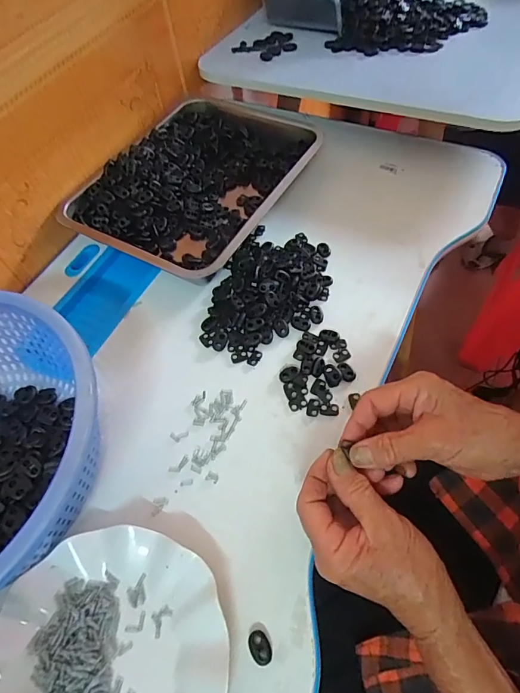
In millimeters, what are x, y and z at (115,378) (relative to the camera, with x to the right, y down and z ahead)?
(-154, 34, 444)

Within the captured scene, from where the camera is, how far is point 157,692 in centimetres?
29.9

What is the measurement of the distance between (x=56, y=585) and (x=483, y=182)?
65.3 cm

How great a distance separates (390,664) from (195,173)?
61.0cm

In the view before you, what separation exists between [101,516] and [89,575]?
0.048 m

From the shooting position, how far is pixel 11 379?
452mm

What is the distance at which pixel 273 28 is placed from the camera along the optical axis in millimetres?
687

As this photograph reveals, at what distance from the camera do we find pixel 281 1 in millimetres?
652

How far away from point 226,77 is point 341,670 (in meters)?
0.762

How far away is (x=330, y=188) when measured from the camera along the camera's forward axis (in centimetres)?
53.3

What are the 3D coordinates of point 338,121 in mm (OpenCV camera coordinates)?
(121, -347, 640)

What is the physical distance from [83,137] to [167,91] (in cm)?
20.8

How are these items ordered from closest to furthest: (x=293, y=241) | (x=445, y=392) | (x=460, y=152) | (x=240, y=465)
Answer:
(x=445, y=392) < (x=240, y=465) < (x=293, y=241) < (x=460, y=152)

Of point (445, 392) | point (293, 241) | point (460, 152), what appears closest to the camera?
point (445, 392)

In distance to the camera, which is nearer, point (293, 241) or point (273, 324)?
point (273, 324)

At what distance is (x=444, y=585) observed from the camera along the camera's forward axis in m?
0.271

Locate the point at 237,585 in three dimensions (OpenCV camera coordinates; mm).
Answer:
(-18, 193, 334)

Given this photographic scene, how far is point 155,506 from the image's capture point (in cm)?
37.2

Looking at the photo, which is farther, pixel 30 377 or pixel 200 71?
pixel 200 71

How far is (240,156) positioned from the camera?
1.980 ft

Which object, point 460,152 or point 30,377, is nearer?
point 30,377

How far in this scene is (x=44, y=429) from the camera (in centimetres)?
40.0

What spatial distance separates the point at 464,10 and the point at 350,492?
798 millimetres
